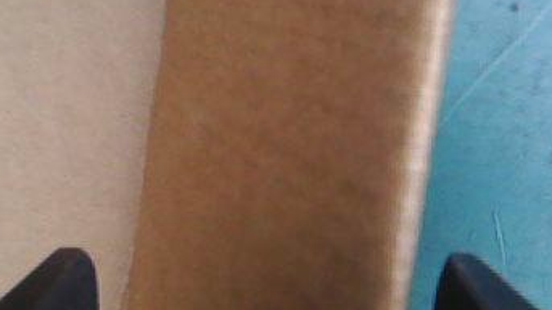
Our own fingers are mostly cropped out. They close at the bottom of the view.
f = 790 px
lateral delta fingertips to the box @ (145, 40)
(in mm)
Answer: left by 30 mm
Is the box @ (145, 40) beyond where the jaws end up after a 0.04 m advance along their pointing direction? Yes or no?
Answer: yes
